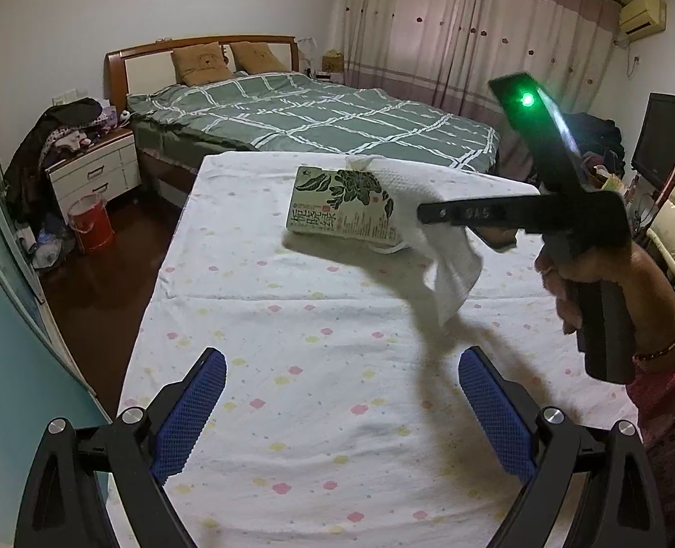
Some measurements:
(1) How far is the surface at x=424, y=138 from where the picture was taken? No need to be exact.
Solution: 129 centimeters
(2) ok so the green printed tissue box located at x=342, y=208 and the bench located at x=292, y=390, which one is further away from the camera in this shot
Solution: the green printed tissue box
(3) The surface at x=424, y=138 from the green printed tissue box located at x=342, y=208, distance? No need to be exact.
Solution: 121 centimeters
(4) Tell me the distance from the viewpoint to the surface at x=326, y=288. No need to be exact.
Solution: 28 centimeters
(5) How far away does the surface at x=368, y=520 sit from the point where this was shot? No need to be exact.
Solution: 14 centimeters
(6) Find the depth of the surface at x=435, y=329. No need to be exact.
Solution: 26 centimeters
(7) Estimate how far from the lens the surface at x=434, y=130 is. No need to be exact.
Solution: 151 centimeters
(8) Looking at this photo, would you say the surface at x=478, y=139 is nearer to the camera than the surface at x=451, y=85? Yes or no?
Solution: yes
